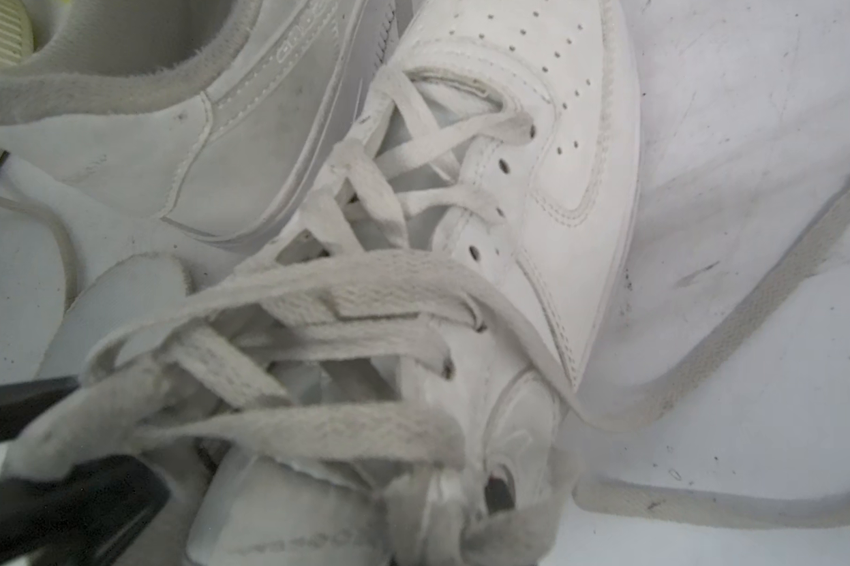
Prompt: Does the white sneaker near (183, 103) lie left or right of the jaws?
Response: Left.

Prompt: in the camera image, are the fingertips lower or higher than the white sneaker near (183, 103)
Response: Lower.

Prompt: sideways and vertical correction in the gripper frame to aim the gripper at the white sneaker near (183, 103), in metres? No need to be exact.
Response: Left 0.08 m, up 0.06 m.

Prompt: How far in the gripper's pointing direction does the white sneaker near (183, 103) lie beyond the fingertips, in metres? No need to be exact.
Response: Approx. 0.07 m.

